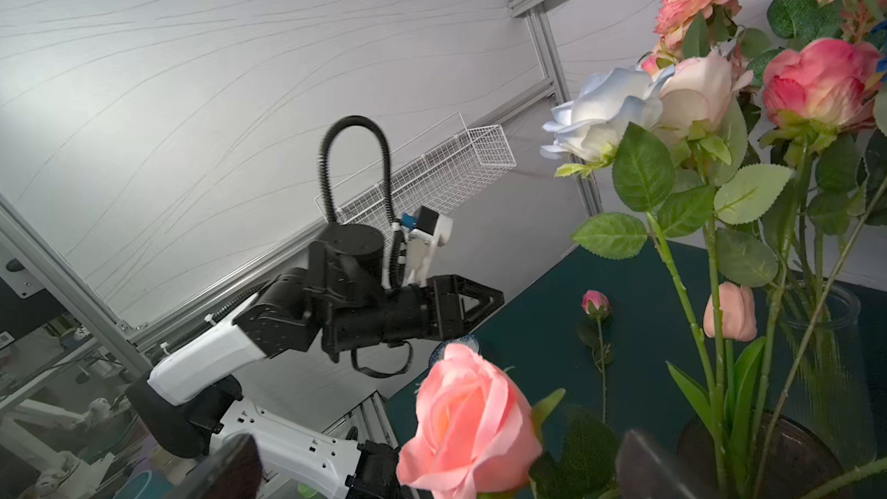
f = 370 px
the vase at (803, 464) side relative to gripper (left/right): right
gripper line to the vase at (803, 464), vertical (wrist cam): 176 mm down
